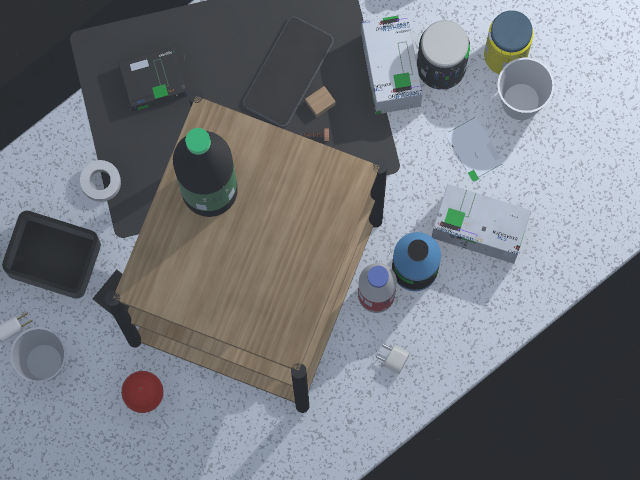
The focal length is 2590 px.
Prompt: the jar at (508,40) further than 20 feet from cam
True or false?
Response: False

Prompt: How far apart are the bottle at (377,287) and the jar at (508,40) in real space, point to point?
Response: Roughly 1.4 feet

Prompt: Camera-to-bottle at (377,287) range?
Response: Roughly 12.1 feet

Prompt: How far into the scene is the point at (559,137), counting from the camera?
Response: Roughly 12.8 feet

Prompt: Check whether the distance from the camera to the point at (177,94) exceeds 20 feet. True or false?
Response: False

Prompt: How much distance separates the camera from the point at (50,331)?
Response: Roughly 12.3 feet

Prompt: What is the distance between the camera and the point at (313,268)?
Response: Roughly 11.4 feet

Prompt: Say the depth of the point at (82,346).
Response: Roughly 12.6 feet

